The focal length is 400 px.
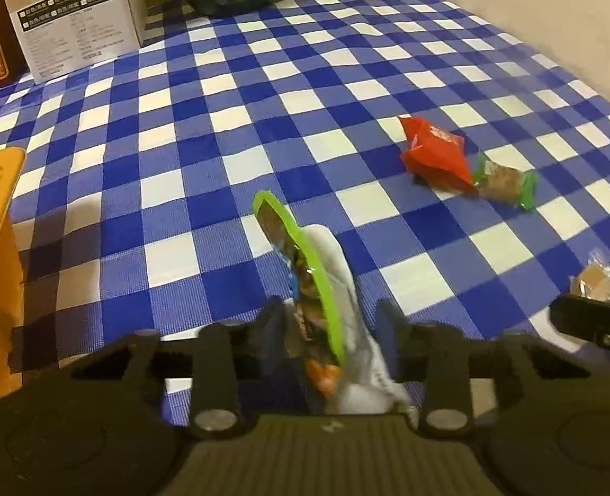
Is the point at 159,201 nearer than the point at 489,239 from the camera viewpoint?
No

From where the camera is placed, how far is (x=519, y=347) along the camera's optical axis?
83mm

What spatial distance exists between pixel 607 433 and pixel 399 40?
0.388 metres

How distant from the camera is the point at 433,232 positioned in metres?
0.202

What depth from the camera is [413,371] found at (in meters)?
0.095

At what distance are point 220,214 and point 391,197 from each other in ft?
0.315

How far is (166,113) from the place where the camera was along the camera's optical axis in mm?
278

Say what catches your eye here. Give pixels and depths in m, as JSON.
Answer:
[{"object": "green-edged snack packet", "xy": [313, 277], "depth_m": 0.146}]

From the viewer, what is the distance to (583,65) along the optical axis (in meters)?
0.303

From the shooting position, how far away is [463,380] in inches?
2.88

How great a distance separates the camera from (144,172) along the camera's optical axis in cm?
23.8

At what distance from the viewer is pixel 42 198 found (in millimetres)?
228

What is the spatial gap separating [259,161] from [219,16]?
0.271m

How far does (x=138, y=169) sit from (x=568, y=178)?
290 millimetres

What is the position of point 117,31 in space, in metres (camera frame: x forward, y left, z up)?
(0.330, 0.198, 0.217)

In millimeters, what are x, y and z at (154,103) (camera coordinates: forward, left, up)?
(289, 124, 114)

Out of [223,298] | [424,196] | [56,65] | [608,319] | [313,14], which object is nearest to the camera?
[608,319]

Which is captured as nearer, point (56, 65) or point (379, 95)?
point (379, 95)
